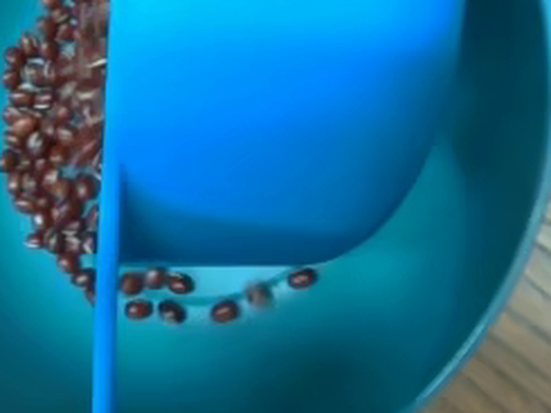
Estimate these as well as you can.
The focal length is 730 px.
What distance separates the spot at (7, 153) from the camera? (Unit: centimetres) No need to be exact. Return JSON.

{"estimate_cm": 21}

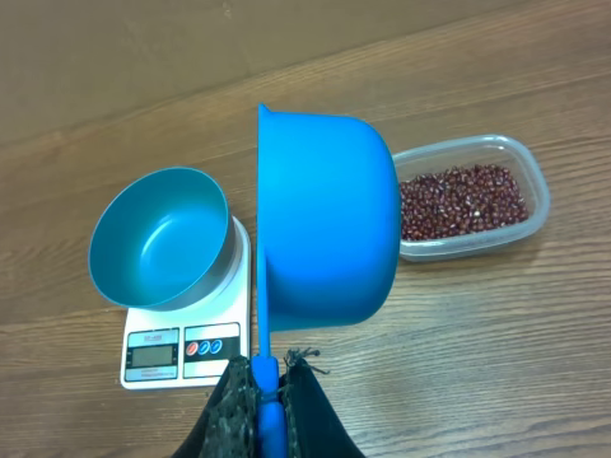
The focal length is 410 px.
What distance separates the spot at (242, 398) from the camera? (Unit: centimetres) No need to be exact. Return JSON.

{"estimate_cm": 7}

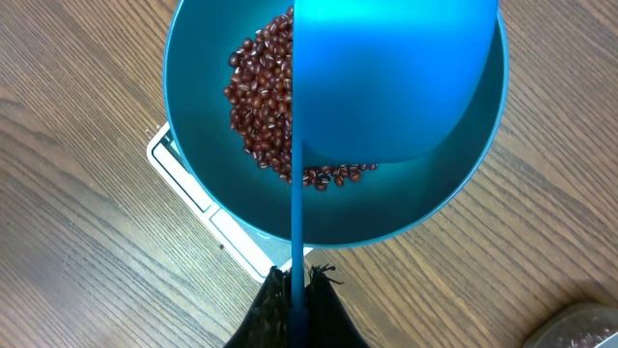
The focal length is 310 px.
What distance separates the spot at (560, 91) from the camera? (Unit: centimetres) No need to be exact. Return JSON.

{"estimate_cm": 23}

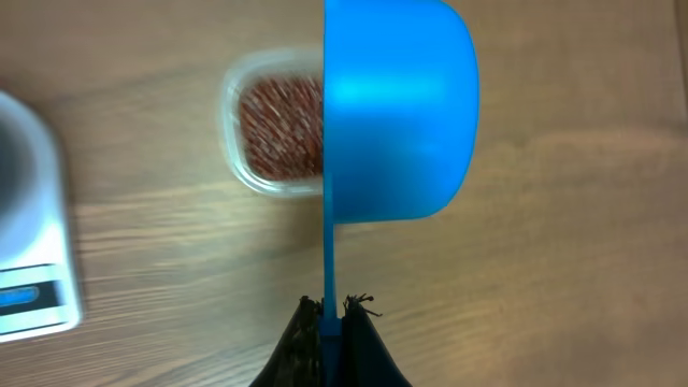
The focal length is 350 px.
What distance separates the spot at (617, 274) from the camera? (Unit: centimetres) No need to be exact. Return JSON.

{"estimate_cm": 43}

